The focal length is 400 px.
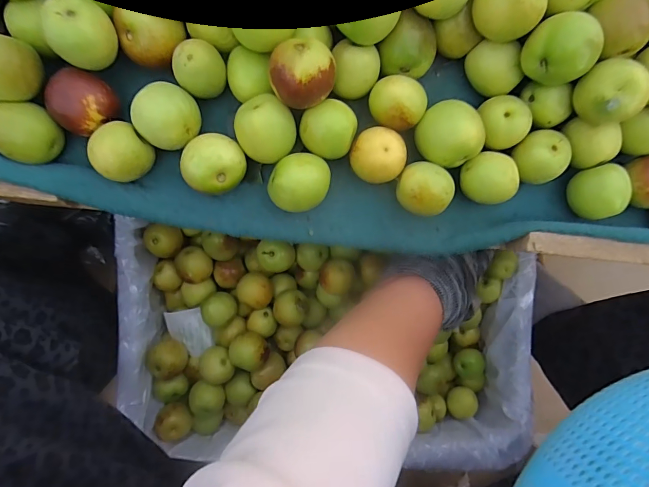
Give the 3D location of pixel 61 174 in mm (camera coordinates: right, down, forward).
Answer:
(-162, -42, 245)

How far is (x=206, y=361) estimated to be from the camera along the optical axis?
16.15 inches

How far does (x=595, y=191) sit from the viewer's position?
0.261 m

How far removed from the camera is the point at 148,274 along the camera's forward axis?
1.297 feet

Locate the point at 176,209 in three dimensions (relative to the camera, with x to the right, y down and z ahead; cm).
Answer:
(-9.7, -2.2, 26.0)

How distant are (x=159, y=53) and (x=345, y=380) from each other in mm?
212

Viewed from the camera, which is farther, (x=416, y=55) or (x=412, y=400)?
(x=416, y=55)

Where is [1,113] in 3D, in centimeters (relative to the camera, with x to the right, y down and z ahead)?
(-18.3, -7.4, 22.5)

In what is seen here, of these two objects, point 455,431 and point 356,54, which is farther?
point 455,431

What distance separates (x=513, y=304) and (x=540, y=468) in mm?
262

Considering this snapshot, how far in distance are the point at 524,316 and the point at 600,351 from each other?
3.37 inches

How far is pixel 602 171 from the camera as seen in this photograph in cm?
25.6

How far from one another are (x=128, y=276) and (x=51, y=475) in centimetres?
19.2

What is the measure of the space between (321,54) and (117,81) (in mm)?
129

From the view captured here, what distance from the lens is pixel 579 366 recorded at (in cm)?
42.9

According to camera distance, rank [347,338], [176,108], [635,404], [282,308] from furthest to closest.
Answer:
[282,308] > [347,338] > [176,108] > [635,404]

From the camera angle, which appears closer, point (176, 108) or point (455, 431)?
point (176, 108)

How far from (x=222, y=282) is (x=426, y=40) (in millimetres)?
298

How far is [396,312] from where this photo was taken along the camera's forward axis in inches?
10.75

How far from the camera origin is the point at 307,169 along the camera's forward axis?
23.6 centimetres

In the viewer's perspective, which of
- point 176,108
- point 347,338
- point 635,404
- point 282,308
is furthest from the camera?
point 282,308

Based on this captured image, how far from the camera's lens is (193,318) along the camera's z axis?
42.2 cm

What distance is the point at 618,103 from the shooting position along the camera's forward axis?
0.224 metres
